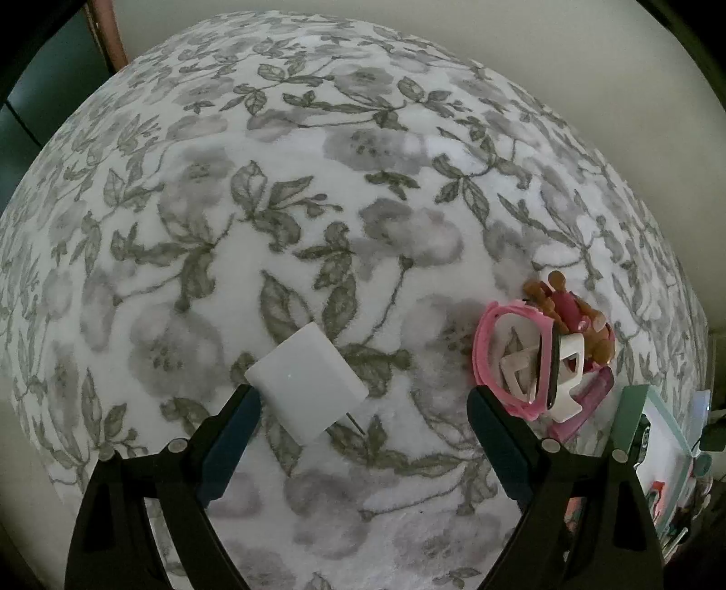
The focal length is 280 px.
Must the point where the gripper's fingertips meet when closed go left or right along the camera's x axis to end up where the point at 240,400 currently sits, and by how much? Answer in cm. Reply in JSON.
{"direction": "left", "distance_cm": 4.6}

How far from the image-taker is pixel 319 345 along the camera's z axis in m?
0.118

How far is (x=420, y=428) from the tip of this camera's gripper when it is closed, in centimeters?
4.3

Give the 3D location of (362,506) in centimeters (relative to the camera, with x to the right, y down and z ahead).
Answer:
(0.0, 10.5, 12.5)

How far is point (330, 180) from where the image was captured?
0.165 m

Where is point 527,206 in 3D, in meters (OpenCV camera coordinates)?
(0.129, -0.082, 0.178)

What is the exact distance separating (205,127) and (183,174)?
0.055m

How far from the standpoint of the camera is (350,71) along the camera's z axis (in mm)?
201

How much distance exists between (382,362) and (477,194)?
0.136m

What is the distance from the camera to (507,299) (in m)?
0.160

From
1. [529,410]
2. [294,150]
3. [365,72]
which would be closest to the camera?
[529,410]

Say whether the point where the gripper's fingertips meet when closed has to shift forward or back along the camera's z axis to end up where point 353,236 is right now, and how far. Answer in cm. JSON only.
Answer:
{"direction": "forward", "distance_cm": 2.7}

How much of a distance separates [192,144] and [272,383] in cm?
19.7

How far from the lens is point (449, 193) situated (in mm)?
173

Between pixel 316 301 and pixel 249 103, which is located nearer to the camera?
pixel 316 301

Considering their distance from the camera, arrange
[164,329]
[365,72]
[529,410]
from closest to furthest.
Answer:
[529,410] < [164,329] < [365,72]

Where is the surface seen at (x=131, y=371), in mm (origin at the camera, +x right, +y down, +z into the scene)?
(-141, 36, 124)

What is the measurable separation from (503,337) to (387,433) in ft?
0.293

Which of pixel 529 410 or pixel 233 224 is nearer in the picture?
pixel 529 410

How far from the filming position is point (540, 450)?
0.065 meters

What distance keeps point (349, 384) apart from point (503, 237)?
0.142 m

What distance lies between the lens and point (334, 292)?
14.9 cm

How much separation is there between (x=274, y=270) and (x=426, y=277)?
0.086 metres

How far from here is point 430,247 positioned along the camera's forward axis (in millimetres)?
162

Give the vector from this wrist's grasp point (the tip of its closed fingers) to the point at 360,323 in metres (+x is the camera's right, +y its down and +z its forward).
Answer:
(-0.001, -0.029, 0.017)

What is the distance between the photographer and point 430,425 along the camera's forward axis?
0.456 ft
